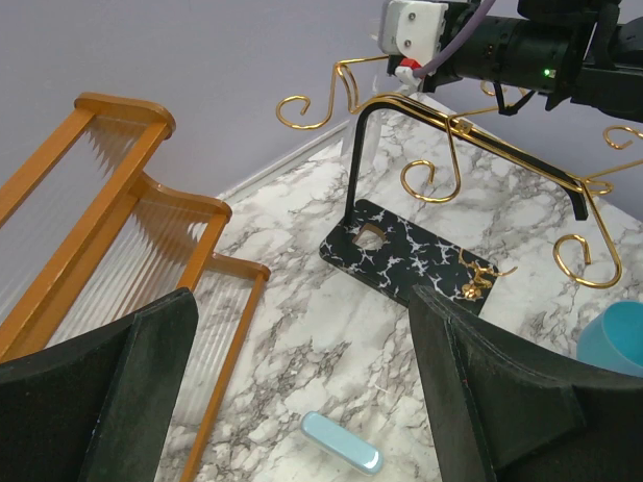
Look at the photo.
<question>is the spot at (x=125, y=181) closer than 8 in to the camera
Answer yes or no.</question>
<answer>No.</answer>
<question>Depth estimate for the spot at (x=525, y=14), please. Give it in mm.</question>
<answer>314 mm.</answer>
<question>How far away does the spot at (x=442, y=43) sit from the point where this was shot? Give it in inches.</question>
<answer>13.7 in.</answer>
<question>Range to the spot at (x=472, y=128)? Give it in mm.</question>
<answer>438 mm.</answer>
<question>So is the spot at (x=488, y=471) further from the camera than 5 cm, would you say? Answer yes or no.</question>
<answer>Yes.</answer>
